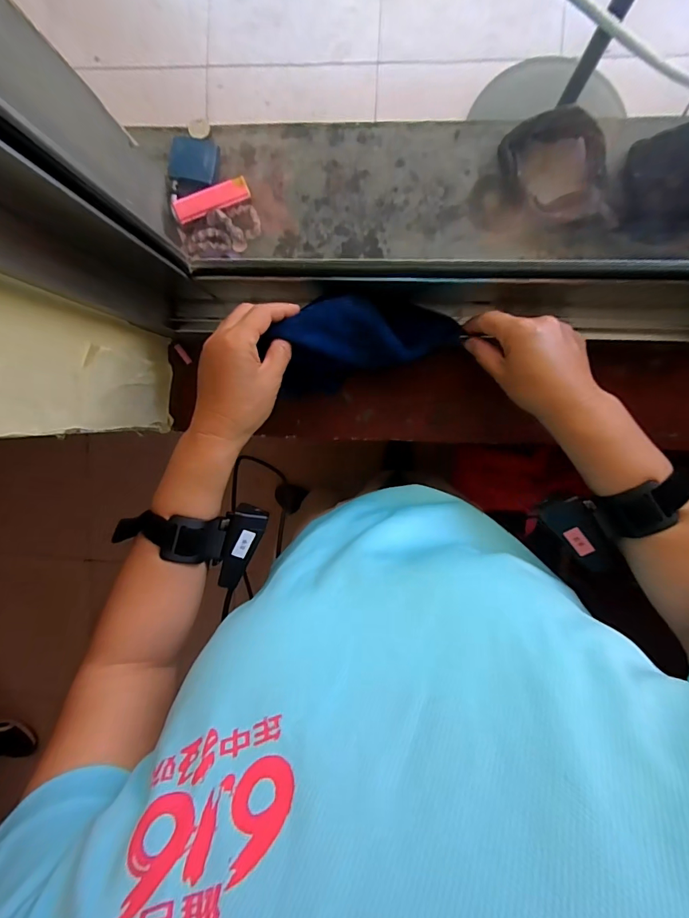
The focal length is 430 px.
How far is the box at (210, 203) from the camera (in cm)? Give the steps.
Edges: (172, 215), (248, 187)
True size ≈ 8.4 cm
Size in the image = √((248 - 172)² + (215 - 187)²) = 81 px
Depth = focal length × true size / size in the image = 430 × 8.4 / 81 = 44.6 cm
